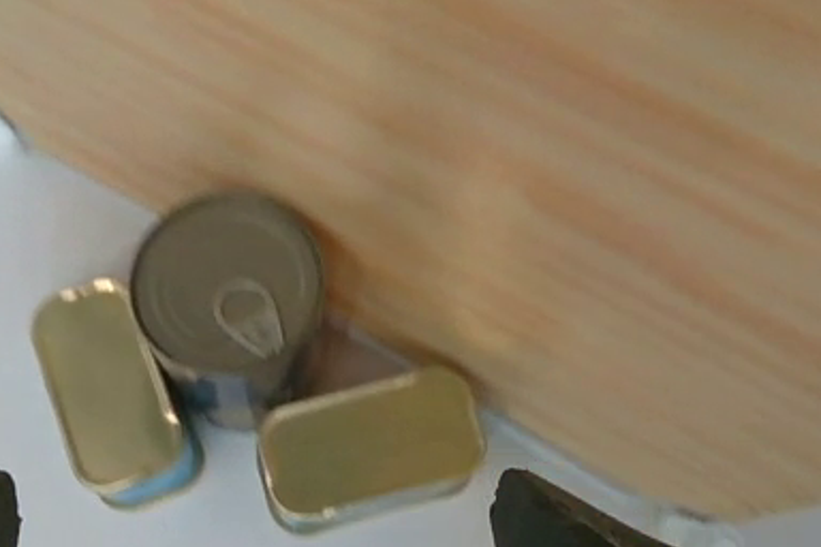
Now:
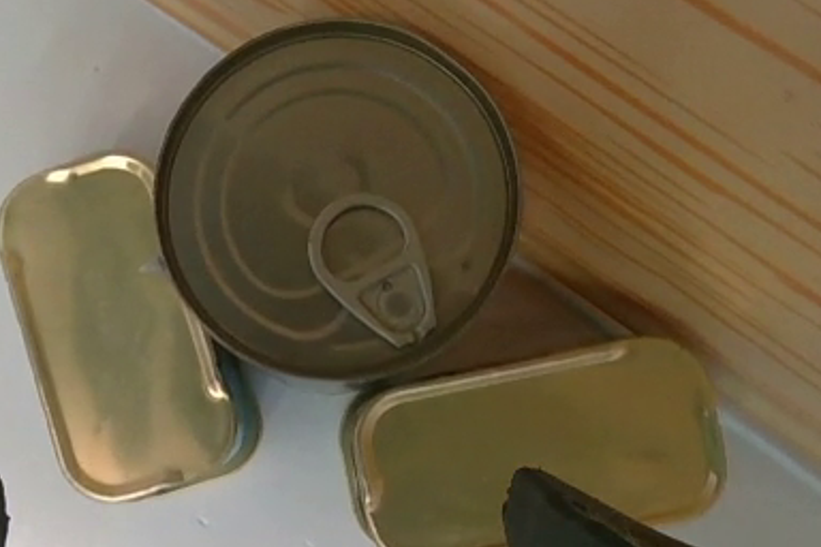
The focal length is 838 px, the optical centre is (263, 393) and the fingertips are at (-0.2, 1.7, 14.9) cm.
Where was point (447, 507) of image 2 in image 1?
[318, 477]
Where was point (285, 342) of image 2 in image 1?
[204, 359]
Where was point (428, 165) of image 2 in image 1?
[275, 264]
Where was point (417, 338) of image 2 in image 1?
[275, 353]
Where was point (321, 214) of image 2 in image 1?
[219, 292]
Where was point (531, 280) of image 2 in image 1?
[359, 344]
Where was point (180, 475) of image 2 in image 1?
[149, 470]
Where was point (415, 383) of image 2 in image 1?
[292, 405]
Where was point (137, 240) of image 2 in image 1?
[118, 331]
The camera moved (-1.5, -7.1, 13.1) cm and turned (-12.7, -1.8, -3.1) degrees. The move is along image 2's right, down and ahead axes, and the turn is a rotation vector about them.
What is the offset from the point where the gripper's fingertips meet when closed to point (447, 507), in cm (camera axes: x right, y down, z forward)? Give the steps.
Same point in image 1: (318, 477)
Lens distortion: small
Without the rotation = (318, 477) rotated by (12.7, 1.8, 3.1) degrees = (345, 294)
Disparity in y = 294 - 507 = -213 px
Pixels from centre = 294 - 393 = -99 px
Depth = (focal length * move down - pixels from centre * move ahead) / disparity = (838 * (-7.1) - (-99) * 13.1) / (-213) = (-5949.8 - (-1296.9)) / (-213) = -4652.9 / (-213) = 21.8 cm
Right of the camera = (x - centre x) * depth / focal length = (447 - 263) * 21.8 / 838 = 4.8 cm
Down from the camera = (y - centre y) * depth / focal length = (507 - 393) * 21.8 / 838 = 3.0 cm
Offset = (right, down, depth) - fingertips = (4.8, 3.0, 21.8) - (-0.2, 1.7, 14.9) = (5.0, 1.3, 6.9) cm
Between the fingers? no
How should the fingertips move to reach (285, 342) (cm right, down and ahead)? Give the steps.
Same point in image 1: (204, 359)
Lens distortion: small
Without the rotation = (204, 359) rotated by (12.7, 1.8, 3.1) degrees = (236, 166)
Disparity in y = 166 - 342 = -176 px
Pixels from centre = 166 - 393 = -227 px
Depth = (focal length * move down - pixels from centre * move ahead) / disparity = (838 * (-7.1) - (-227) * 13.1) / (-176) = (-5949.8 - (-2973.7)) / (-176) = -2976.1 / (-176) = 16.9 cm
Right of the camera = (x - centre x) * depth / focal length = (285 - 263) * 16.9 / 838 = 0.4 cm
Down from the camera = (y - centre y) * depth / focal length = (342 - 393) * 16.9 / 838 = -1.0 cm
Offset = (right, down, depth) - fingertips = (0.4, -1.0, 16.9) - (-0.2, 1.7, 14.9) = (0.6, -2.7, 2.0) cm
Between the fingers? no
